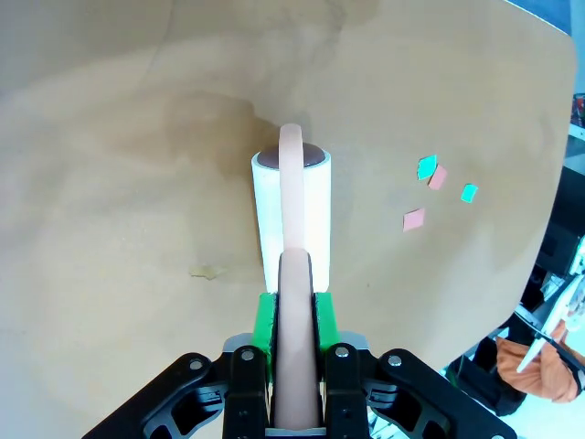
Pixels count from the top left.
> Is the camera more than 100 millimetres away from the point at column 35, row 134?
Yes.
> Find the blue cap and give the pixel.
Can't see any blue cap.
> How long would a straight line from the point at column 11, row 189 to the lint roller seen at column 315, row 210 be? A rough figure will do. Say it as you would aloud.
One hundred ninety millimetres.
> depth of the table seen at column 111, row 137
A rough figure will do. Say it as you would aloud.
One hundred sixty-seven millimetres.
